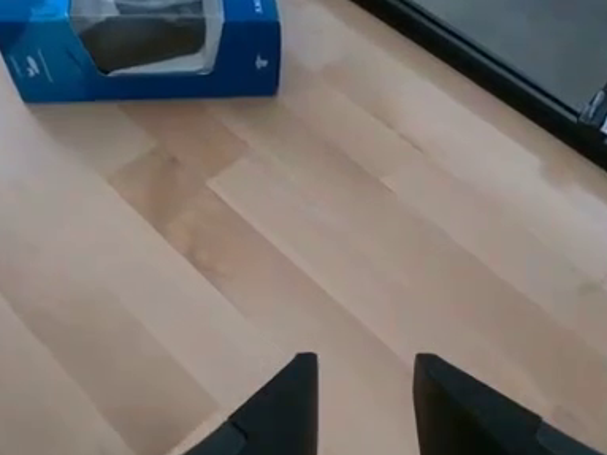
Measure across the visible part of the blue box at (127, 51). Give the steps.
Actual size ≈ 18.4 cm
Edges: (0, 51), (279, 51)
Apparent size = 279 - 0 = 279 px
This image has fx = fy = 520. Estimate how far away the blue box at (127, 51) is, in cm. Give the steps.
Depth = focal length · actual size / apparent size = 520 · 18.4 / 279 = 34.3 cm
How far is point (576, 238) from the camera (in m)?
0.37
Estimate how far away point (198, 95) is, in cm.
39.4
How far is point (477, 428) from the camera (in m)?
0.07
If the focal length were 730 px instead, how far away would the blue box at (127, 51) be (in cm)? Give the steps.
Depth = focal length · actual size / apparent size = 730 · 18.4 / 279 = 48.1 cm
